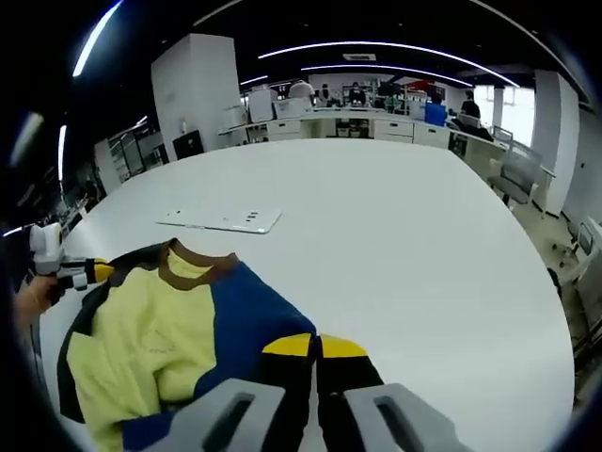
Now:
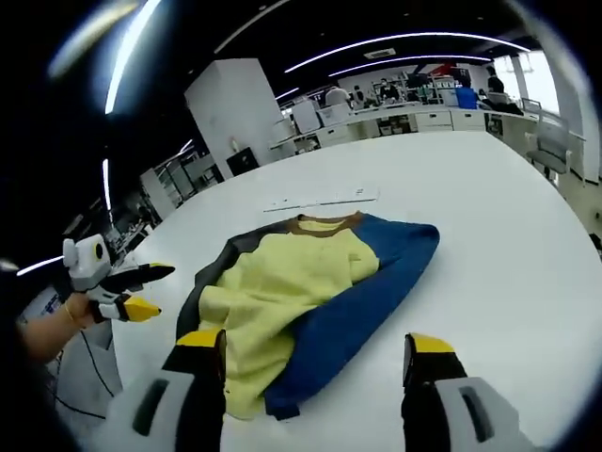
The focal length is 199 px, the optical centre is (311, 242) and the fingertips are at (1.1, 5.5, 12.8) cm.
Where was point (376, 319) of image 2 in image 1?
out of view
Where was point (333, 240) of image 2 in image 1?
[186, 299]
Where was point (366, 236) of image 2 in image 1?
[223, 305]
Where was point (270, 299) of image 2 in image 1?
[102, 386]
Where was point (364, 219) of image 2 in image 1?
[233, 272]
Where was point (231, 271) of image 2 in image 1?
[101, 310]
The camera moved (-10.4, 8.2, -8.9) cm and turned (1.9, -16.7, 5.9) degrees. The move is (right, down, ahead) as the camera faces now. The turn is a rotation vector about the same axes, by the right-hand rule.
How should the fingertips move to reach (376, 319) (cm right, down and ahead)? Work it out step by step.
Same point in image 1: out of view, so can't triangulate
Depth by eye ≈ 15.6 cm
Right of the camera ≈ 5.6 cm
Down from the camera ≈ 6.6 cm
Offset = (right, down, depth) - fingertips = (5.6, 6.6, 15.6) - (1.1, 5.5, 12.8) = (4.5, 1.1, 2.8) cm
If I closed now, would that point be between the fingertips? no
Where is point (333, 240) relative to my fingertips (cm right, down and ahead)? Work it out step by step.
Same point in image 1: (186, 299)
Lens distortion: too large to triangulate
Depth by eye ≈ 29.2 cm
Right of the camera = (x - centre x) × depth / focal length = (333 - 311) × 29.2 / 199 = 3.2 cm
Down from the camera = (y - centre y) × depth / focal length = (240 - 242) × 29.2 / 199 = -0.3 cm
Offset = (right, down, depth) - fingertips = (3.2, -0.3, 29.2) - (1.1, 5.5, 12.8) = (2.1, -5.8, 16.4) cm
If I closed now, would that point be between the fingertips? no
